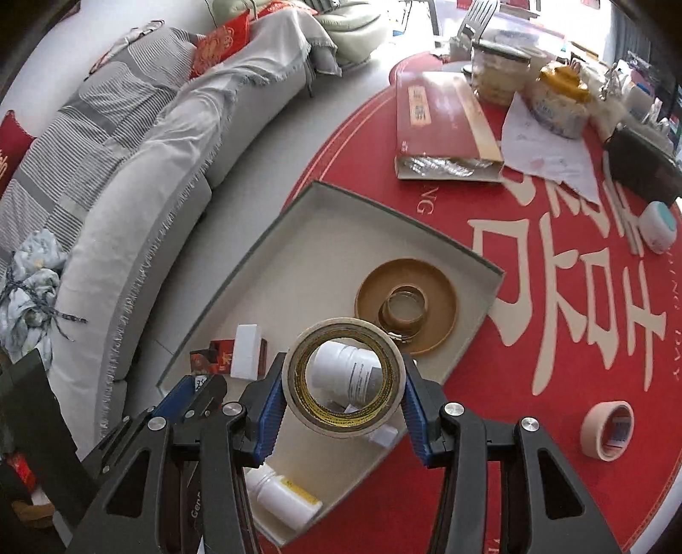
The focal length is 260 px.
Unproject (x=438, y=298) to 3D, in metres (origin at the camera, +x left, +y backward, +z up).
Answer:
(-0.076, -0.202, -0.006)

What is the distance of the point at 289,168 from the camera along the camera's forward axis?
1.016m

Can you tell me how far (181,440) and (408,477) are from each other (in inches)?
7.03

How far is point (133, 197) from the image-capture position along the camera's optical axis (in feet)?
1.807

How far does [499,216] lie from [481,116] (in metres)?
0.165

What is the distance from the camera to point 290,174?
3.272ft

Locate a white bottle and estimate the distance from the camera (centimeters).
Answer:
(356, 369), 16.9 centimeters

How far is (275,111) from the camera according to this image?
0.976 metres

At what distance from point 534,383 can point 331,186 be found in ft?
0.860

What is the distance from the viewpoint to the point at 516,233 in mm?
217

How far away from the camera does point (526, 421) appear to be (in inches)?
2.44

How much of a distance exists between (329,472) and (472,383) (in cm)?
13.7

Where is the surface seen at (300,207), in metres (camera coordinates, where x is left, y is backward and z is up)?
(0.045, -0.263, 0.088)

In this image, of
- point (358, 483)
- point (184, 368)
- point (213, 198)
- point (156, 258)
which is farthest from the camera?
point (213, 198)

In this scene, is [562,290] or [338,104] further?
[338,104]

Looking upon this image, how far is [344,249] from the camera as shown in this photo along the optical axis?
254 mm

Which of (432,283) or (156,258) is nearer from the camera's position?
(432,283)

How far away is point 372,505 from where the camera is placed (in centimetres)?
16.2
